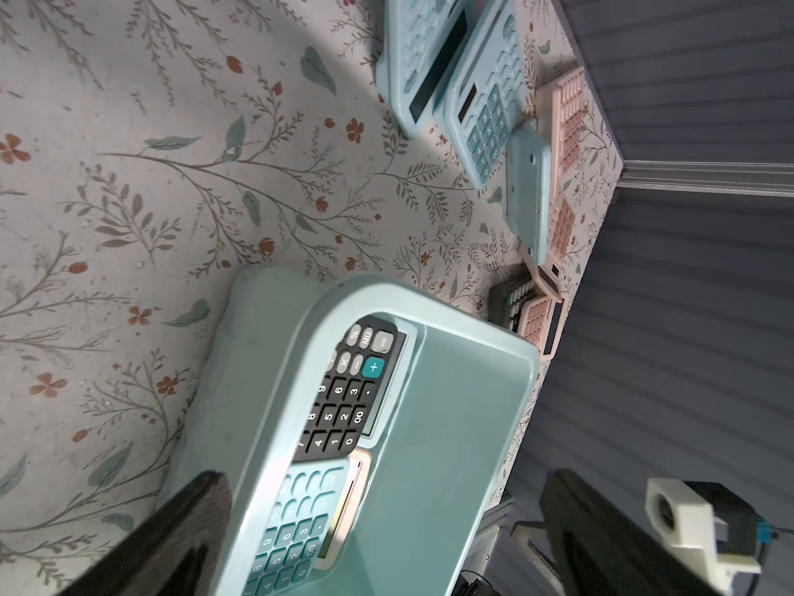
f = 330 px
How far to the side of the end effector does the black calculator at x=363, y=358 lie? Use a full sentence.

Relative to the jaws, the side-to-side position of the black calculator at x=363, y=358 is 1.3 centimetres left.

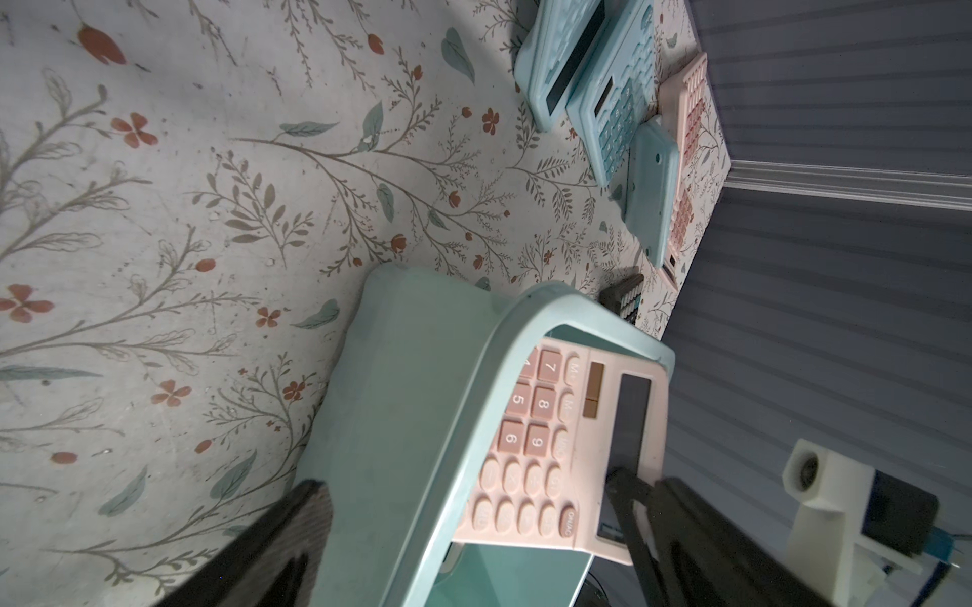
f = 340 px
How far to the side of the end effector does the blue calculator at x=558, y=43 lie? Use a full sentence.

Relative to the jaws, the side-to-side position of the blue calculator at x=558, y=43 is 4.5 centimetres right.

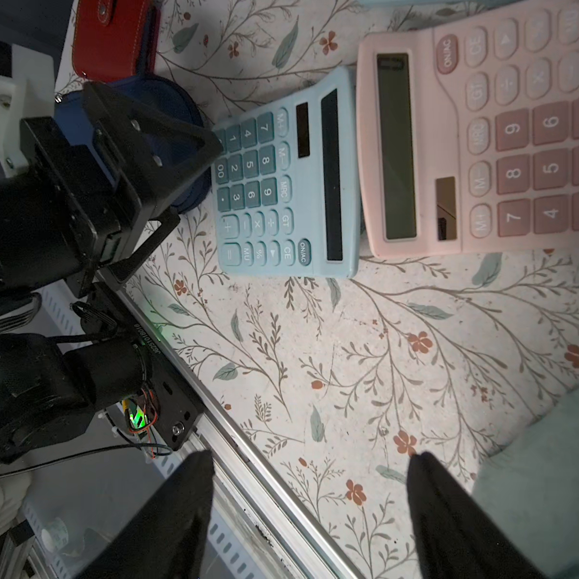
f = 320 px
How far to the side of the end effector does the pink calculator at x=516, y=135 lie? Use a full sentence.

Relative to the jaws, the side-to-side position of the pink calculator at x=516, y=135 is 10.6 centimetres right.

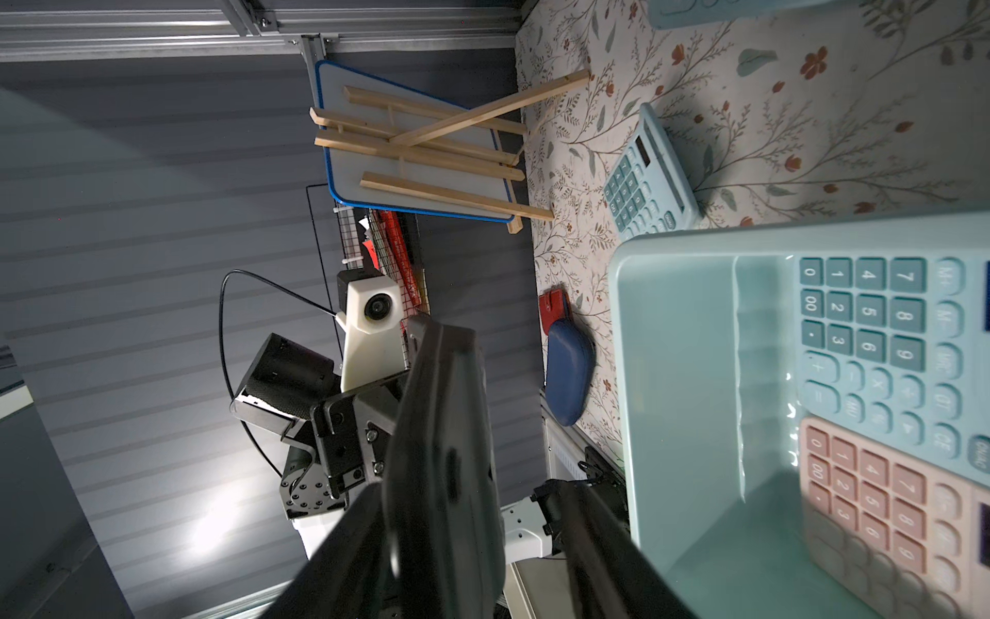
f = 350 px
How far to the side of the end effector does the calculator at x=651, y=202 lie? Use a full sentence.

Relative to the jaws, the side-to-side position of the calculator at x=651, y=202 is 17.9 centimetres right.

